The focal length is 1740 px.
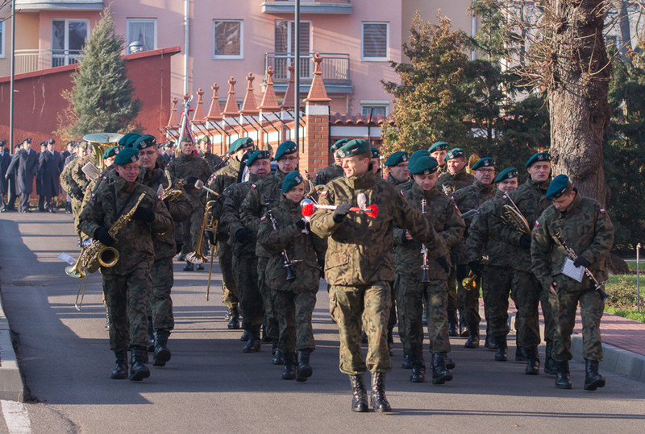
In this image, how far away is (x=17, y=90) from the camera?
239 feet

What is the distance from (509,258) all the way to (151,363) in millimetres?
3787

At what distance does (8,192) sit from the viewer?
183 feet

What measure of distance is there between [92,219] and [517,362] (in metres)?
4.67

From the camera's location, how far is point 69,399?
529 inches

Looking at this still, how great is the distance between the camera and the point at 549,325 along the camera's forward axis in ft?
53.2

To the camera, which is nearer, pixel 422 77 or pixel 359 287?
pixel 359 287

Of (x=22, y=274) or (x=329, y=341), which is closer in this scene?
(x=329, y=341)

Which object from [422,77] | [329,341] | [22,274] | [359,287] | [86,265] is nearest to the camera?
[359,287]

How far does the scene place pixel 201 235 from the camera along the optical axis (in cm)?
2362

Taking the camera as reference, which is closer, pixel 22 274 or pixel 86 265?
pixel 86 265

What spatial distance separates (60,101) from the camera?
74349 millimetres

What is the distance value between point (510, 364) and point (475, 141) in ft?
68.0

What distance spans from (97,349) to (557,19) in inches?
336

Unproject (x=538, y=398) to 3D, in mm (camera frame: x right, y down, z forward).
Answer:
(1755, 1482, 14138)

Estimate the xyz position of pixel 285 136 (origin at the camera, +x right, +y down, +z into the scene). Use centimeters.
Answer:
(-95, -209, 4496)

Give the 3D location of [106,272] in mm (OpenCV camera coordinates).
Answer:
(-1876, 482, 15062)

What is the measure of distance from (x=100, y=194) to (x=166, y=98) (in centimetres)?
6322

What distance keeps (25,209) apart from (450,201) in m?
39.5

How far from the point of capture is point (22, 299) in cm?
2385

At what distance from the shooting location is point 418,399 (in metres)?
13.8

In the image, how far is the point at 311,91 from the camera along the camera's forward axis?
4180 centimetres

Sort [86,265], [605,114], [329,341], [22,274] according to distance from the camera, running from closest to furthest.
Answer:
1. [86,265]
2. [329,341]
3. [605,114]
4. [22,274]
